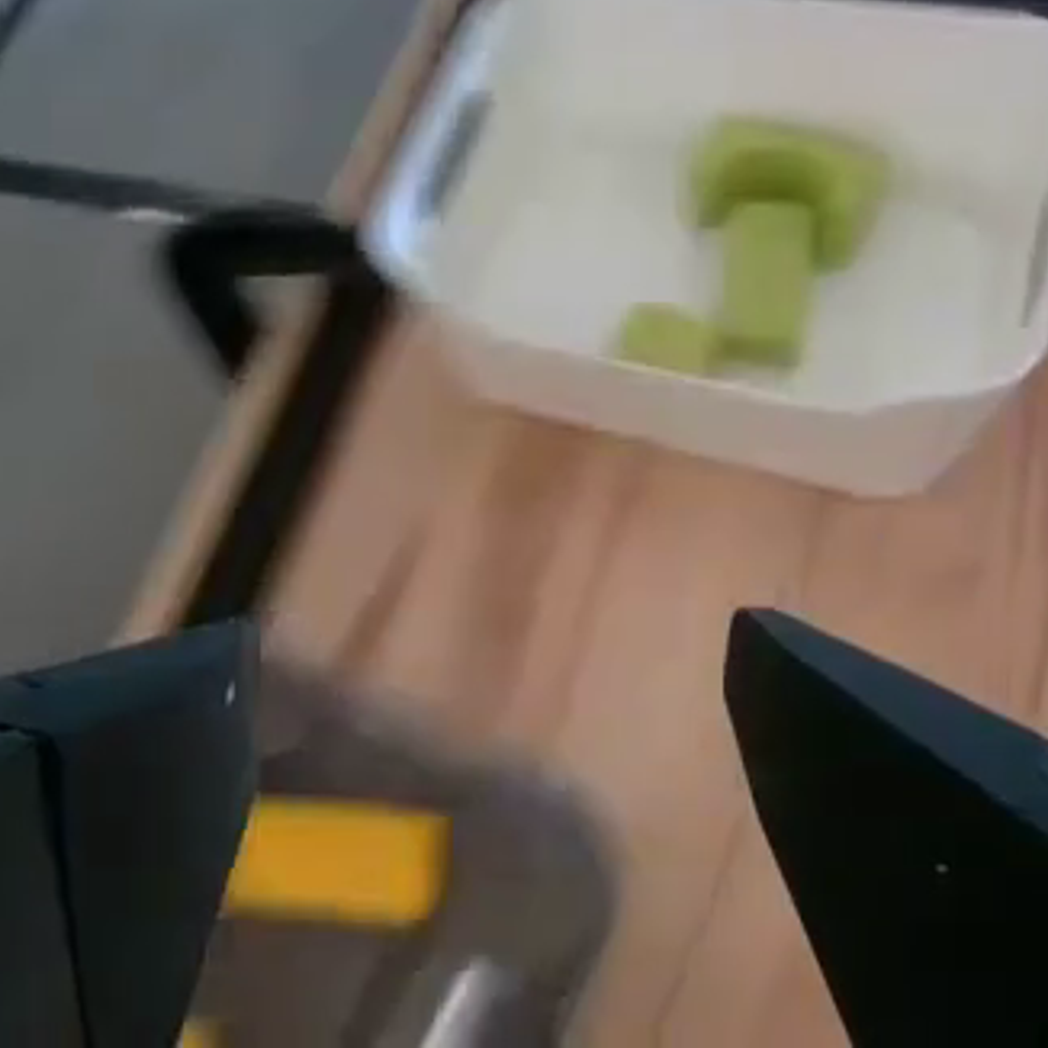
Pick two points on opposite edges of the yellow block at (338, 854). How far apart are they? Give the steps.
Actual span ≈ 3.3 cm
Edges: (334, 919), (343, 801)
Span in pixels = √((343 - 334)² + (919 - 801)²) = 118 px
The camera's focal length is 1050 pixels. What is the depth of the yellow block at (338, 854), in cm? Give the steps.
Depth = focal length × actual span / span in pixels = 1050 × 3.3 / 118 = 29.4 cm
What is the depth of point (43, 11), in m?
2.02
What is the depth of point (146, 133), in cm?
178.9
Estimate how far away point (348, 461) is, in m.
0.39
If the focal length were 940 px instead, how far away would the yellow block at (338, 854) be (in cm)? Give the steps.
Depth = focal length × actual span / span in pixels = 940 × 3.3 / 118 = 26.3 cm
